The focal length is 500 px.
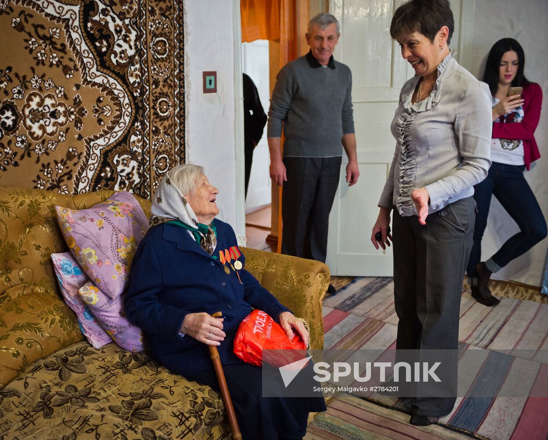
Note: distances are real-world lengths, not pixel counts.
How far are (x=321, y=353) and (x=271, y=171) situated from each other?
1337 millimetres

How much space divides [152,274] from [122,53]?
999mm

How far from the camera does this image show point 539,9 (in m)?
2.99

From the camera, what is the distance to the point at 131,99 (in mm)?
2090

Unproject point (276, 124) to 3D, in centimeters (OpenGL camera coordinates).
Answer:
(2, 56, -296)

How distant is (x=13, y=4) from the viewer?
5.52 ft

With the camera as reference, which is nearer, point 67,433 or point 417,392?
point 67,433

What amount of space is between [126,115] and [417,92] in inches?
45.6

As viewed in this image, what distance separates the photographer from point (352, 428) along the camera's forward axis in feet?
6.18

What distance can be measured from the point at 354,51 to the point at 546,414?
226 centimetres

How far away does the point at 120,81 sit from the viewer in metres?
2.04

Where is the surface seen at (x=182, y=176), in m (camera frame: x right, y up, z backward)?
(-0.30, 0.14, -1.65)

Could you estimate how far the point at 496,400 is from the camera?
2070mm

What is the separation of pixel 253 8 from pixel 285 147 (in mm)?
1412

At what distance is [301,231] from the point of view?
10.0 feet

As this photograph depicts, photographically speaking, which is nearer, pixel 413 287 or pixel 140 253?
pixel 140 253

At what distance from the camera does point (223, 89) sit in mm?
2562

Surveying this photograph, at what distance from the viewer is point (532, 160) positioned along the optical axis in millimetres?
3025

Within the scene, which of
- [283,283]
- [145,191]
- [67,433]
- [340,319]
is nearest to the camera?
[67,433]

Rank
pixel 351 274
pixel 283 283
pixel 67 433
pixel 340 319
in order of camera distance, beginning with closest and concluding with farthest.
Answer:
pixel 67 433
pixel 283 283
pixel 340 319
pixel 351 274

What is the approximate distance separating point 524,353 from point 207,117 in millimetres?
1952

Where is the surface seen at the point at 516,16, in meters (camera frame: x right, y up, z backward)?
(1.48, 1.25, -3.06)
